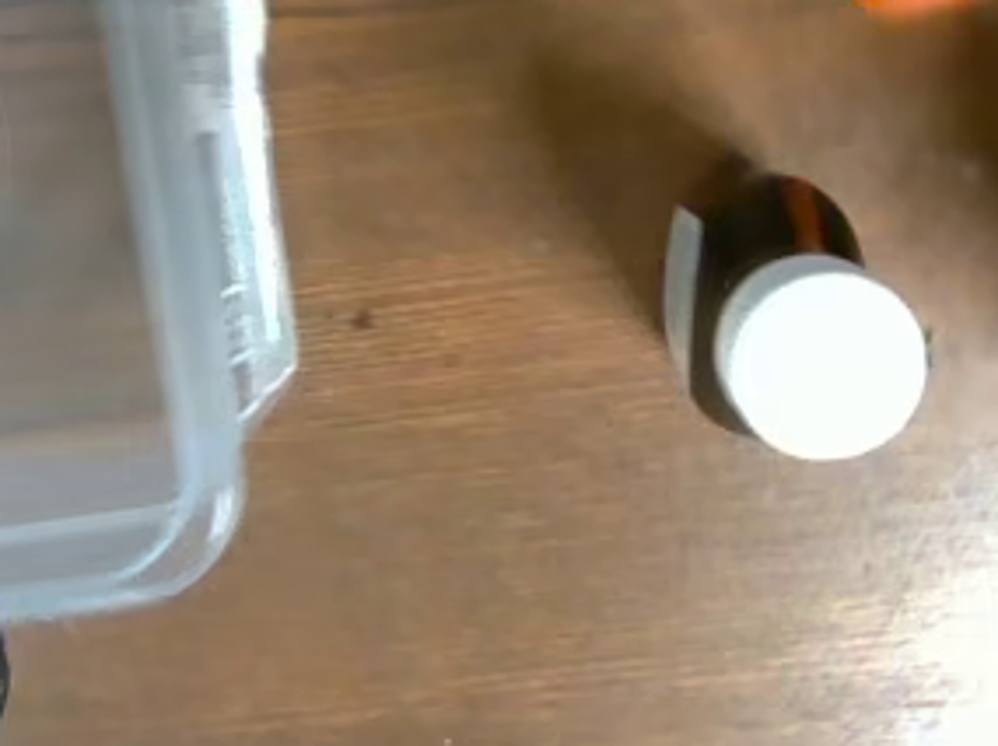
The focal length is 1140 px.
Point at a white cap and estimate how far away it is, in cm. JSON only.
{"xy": [817, 341], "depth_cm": 17.1}
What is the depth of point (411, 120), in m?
0.280
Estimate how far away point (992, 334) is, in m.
0.280
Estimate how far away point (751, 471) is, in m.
0.284
